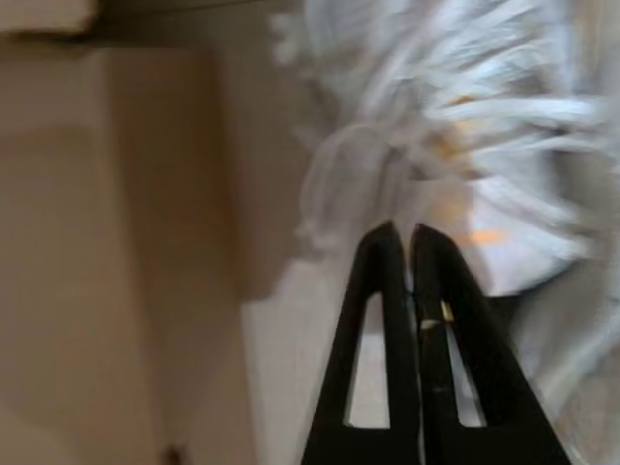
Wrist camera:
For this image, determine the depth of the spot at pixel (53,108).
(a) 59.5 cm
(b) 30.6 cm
b
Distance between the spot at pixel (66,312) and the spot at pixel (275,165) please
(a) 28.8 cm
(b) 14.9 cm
b
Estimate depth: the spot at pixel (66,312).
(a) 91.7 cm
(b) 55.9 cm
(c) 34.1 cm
c
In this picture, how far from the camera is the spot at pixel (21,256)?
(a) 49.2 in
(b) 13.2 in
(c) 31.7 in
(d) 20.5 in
b
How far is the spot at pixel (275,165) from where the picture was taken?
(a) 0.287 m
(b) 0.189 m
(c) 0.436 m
a
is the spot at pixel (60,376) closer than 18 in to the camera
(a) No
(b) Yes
b
